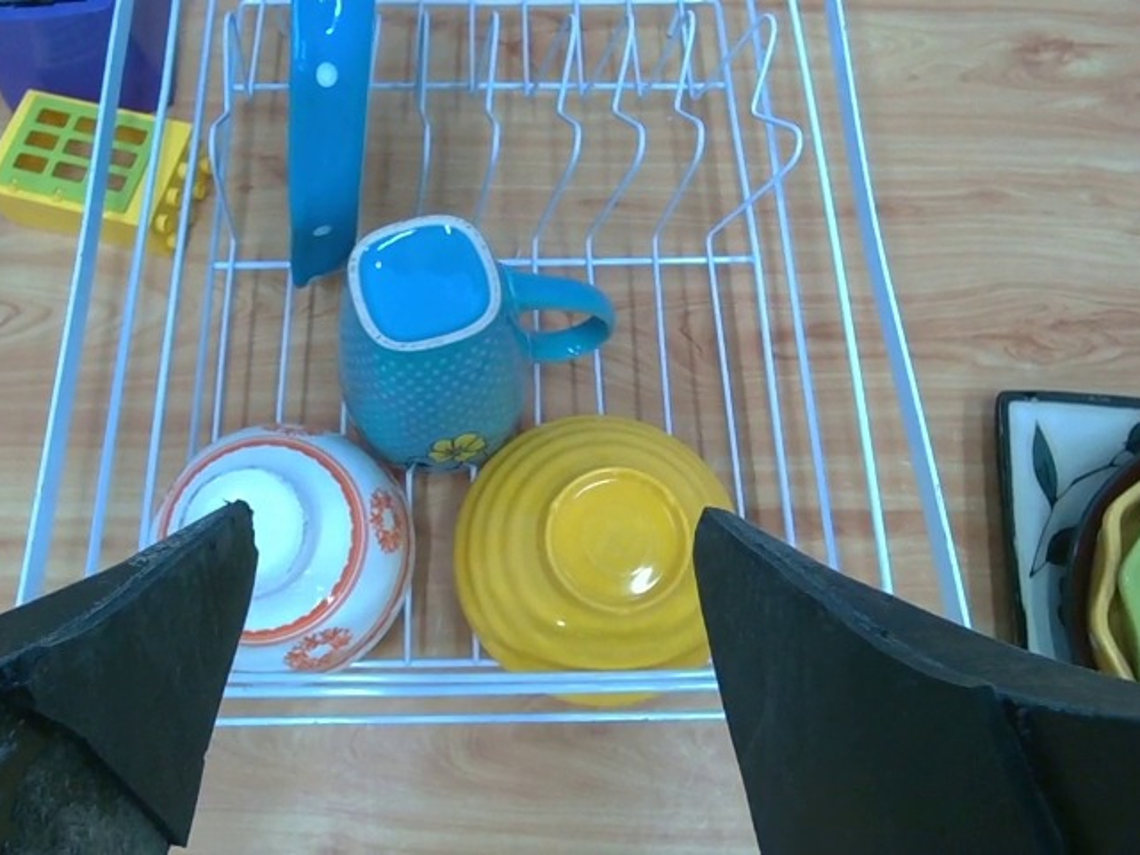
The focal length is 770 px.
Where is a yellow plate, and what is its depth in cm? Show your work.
Position in the image: (590, 497)
Edges: (593, 417), (593, 668)
Apparent size = 668 - 417 = 251 px
True size ≈ 10.3 cm
Depth = focal length * true size / apparent size = 770 * 10.3 / 251 = 31.6 cm
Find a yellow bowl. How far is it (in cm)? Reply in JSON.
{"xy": [1114, 642], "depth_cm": 30.4}
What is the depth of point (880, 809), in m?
0.08
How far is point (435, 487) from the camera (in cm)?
37.5
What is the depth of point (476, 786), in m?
0.33
